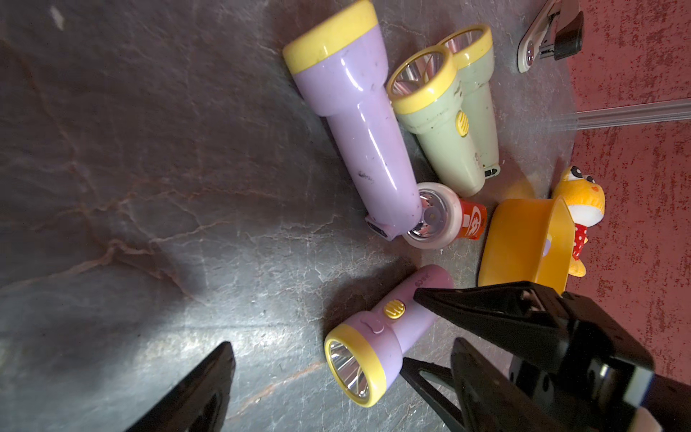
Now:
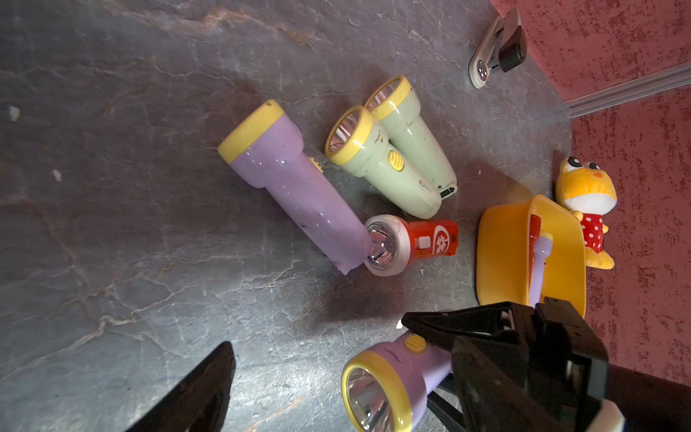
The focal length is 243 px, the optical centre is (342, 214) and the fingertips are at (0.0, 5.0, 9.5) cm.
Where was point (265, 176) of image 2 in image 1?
[341, 100]
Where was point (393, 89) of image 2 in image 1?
[471, 39]
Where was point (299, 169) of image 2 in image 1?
[378, 102]
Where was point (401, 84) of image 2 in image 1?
[484, 36]
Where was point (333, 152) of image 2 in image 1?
[399, 96]
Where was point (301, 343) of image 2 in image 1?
[327, 306]
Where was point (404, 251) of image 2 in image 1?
[455, 225]
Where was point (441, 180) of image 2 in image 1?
[486, 159]
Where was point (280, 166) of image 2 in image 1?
[358, 93]
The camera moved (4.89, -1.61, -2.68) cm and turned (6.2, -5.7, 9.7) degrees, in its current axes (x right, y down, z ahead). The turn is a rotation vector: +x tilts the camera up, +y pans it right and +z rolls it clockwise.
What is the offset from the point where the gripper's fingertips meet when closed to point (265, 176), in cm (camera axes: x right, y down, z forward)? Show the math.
In image 1: (341, 100)
Lens distortion: small
With the camera's turn undone = (341, 100) rotated by (-6.2, 5.7, -9.7) degrees = (348, 130)
Parallax in x = 348 - 265 = 83 px
Pixels from centre = 348 - 342 = 6 px
Depth = (focal length * move right - pixels from centre * move ahead) / parallax = (243 * 4.89 - 6 * (-2.68)) / 83 = (1188.27 - (-16.08)) / 83 = 1204.35 / 83 = 14.5 cm
Right of the camera ~ -4.7 cm
Down from the camera ~ -2.1 cm
Offset = (right, down, depth) - fingertips = (-4.7, -2.1, 14.5) - (0.0, 5.0, 9.5) = (-4.7, -7.1, 5.0) cm
Would closing now pinch that exact spot? no
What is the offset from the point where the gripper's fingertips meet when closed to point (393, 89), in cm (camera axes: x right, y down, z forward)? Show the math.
In image 1: (471, 39)
Lens distortion: small
With the camera's turn undone = (471, 39) rotated by (-6.2, 5.7, -9.7) degrees = (463, 48)
Parallax in x = 463 - 393 = 70 px
Pixels from centre = 463 - 342 = 121 px
Depth = (focal length * move right - pixels from centre * move ahead) / parallax = (243 * 4.89 - 121 * (-2.68)) / 70 = (1188.27 - (-324.28)) / 70 = 1512.55 / 70 = 21.6 cm
Right of the camera ~ 4.5 cm
Down from the camera ~ -10.4 cm
Offset = (right, down, depth) - fingertips = (4.5, -10.4, 21.6) - (0.0, 5.0, 9.5) = (4.5, -15.4, 12.1) cm
Would closing now pinch that exact spot? no
